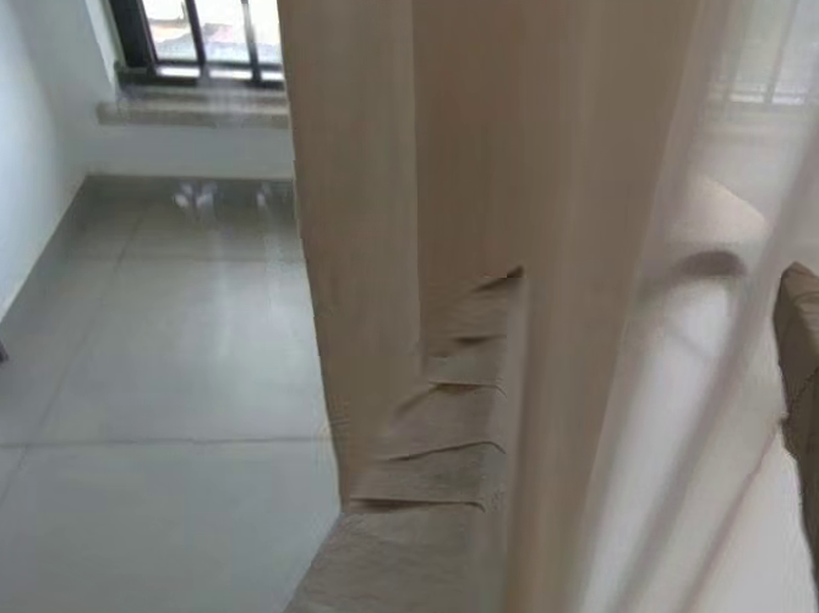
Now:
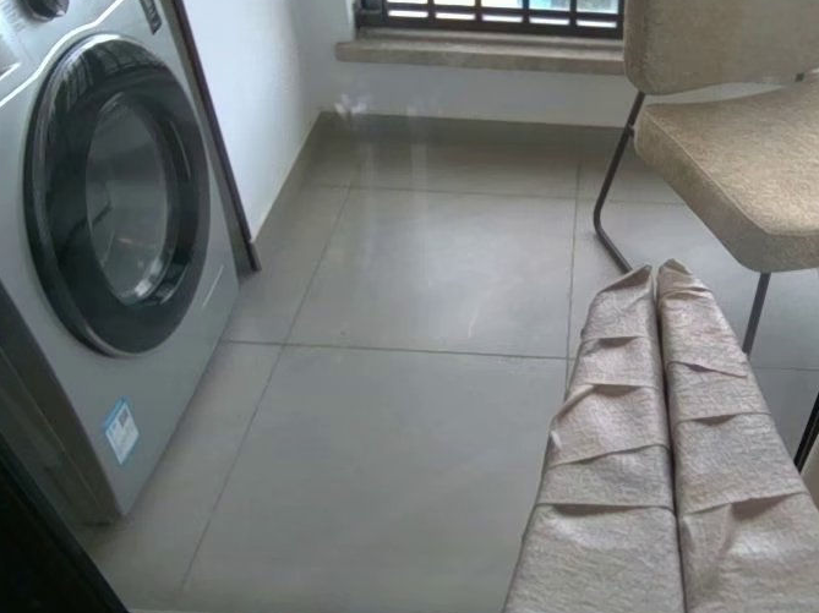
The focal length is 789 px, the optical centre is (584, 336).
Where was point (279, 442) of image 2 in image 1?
[16, 560]
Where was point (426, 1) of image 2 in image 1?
[197, 58]
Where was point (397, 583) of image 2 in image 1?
out of view
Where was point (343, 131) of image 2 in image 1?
[112, 196]
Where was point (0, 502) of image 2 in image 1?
out of view
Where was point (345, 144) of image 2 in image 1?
[115, 211]
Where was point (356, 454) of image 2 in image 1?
[106, 566]
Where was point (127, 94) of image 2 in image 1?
out of view
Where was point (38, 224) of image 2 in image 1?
out of view
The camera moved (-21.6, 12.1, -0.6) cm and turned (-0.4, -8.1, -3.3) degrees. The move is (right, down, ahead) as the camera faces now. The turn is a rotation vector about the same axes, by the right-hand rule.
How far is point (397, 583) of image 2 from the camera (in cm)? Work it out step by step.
In image 1: out of view, so can't triangulate
Depth by eye ≈ 125.9 cm
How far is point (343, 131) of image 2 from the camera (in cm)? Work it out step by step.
In image 1: (112, 196)
Lens distortion: small
Without the rotation = (112, 196) rotated by (0.4, 8.1, 3.3) degrees = (260, 178)
Disparity in x = 260 - 343 = -83 px
Pixels from centre = 260 - 584 = -324 px
Depth = (focal length × move right - pixels from centre × move ahead) / disparity = (789 × (-21.6) - (-324) × (-0.6)) / (-83) = (-17042.4 - 194.4) / (-83) = -17236.8 / (-83) = 207.7 cm
